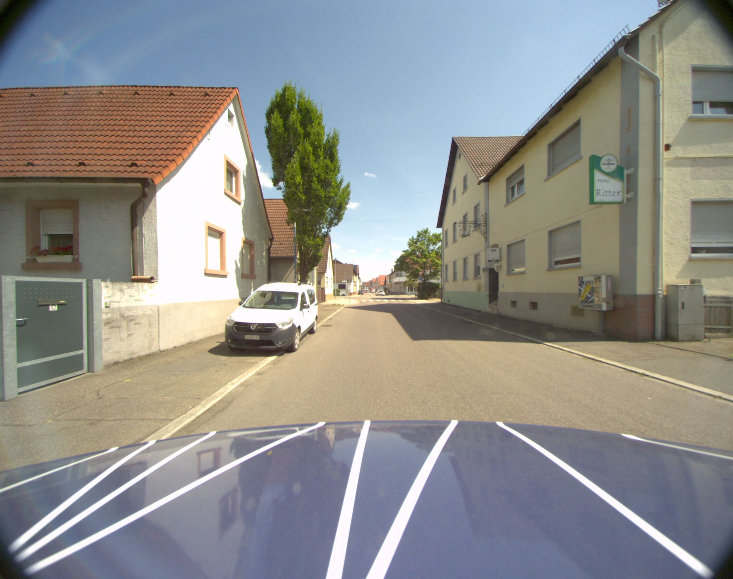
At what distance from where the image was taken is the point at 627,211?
7.05 meters

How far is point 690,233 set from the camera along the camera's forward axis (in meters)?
6.69

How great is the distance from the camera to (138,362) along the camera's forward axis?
5.60 m

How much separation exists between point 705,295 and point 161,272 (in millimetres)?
13838

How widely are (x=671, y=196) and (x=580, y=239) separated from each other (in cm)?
239

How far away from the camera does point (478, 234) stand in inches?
681

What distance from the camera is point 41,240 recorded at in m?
6.13

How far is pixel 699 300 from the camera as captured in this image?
639cm

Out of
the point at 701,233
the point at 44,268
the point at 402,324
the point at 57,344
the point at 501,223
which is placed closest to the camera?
the point at 57,344

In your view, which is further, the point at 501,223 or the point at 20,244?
the point at 501,223

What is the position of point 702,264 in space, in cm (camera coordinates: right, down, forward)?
(866, -72, 667)

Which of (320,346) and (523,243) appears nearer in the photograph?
(320,346)

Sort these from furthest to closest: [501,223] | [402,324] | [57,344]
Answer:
[501,223], [402,324], [57,344]

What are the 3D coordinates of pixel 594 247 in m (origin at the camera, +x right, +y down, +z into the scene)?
(7.18, -1.41, 8.15)

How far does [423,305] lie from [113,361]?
72.4 ft

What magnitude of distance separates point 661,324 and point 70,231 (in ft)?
47.8

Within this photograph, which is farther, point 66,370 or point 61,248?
point 61,248

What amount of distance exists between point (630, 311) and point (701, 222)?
2.95 m

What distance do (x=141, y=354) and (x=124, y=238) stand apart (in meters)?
2.71

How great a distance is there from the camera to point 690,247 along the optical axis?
6688 millimetres

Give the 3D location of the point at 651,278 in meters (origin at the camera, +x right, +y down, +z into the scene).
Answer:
(7.40, -0.36, 6.72)

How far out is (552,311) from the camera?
10.1 meters

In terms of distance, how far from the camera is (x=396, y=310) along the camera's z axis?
62.9ft
